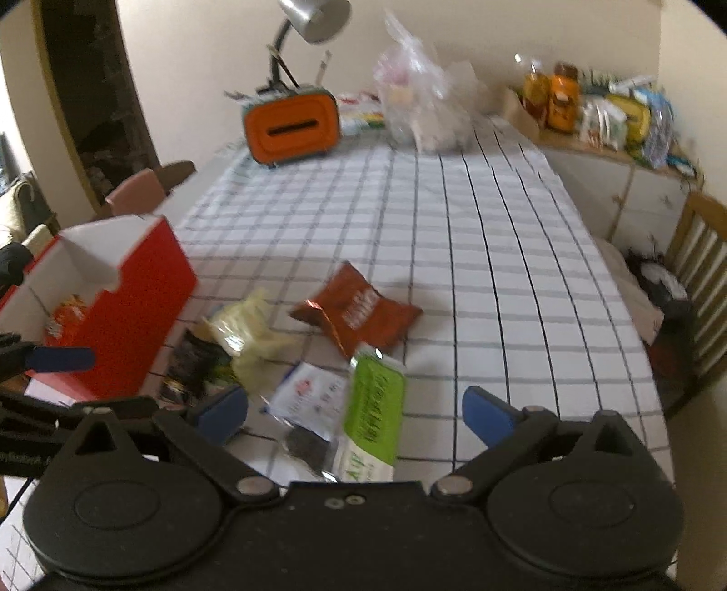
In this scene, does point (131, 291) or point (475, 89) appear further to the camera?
point (475, 89)

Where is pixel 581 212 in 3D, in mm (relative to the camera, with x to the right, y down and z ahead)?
(589, -256, 722)

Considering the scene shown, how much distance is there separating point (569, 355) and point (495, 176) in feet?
1.290

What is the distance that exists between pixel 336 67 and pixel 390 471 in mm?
1071

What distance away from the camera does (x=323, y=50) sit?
0.805 meters

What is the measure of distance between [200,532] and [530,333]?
1.106ft

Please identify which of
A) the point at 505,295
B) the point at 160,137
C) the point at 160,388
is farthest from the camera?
the point at 160,137

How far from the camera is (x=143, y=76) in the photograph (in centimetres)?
83.9

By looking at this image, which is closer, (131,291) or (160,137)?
(131,291)

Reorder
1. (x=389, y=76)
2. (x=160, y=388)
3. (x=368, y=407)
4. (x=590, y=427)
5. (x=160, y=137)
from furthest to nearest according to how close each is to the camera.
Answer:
(x=160, y=137)
(x=389, y=76)
(x=160, y=388)
(x=368, y=407)
(x=590, y=427)

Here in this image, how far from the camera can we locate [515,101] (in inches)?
27.05

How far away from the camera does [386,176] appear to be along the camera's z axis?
0.569 meters

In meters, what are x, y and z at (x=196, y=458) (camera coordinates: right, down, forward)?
(-0.035, 0.032, 0.062)

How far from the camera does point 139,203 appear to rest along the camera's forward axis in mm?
692

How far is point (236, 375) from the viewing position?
0.291 meters

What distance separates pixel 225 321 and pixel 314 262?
0.523 ft

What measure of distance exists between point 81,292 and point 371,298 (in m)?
0.507

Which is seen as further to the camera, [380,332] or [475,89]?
[475,89]

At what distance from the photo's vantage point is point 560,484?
0.166 ft

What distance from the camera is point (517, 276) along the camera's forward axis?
1.211ft

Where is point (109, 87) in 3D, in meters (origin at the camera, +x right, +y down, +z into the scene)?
(-2.218, -1.984, 1.908)

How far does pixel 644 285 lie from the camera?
0.676 metres

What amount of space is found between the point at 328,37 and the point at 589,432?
0.875 m
